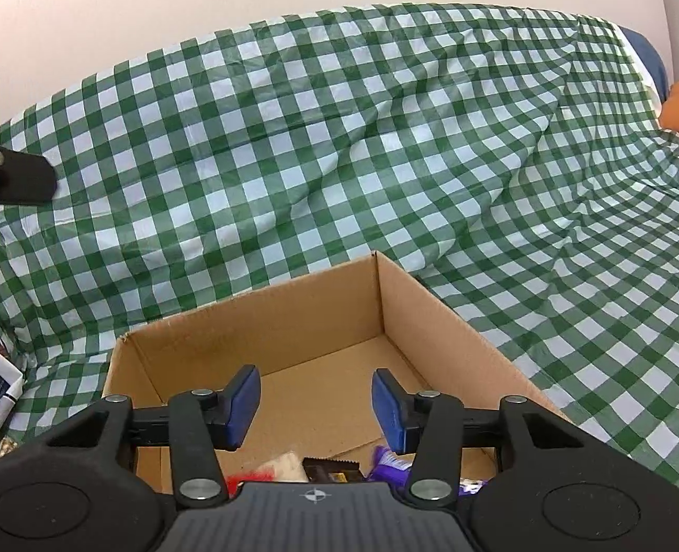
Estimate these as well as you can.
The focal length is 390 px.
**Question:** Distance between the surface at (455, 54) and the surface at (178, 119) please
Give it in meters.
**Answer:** 0.512 m

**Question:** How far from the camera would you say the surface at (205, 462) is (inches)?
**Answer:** 2.5 in

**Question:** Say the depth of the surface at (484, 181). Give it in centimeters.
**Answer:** 59.0 cm

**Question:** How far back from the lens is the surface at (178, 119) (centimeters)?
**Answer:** 54.0 cm

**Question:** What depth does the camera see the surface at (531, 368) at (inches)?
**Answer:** 15.0 in

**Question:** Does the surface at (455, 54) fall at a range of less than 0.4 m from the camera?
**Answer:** no

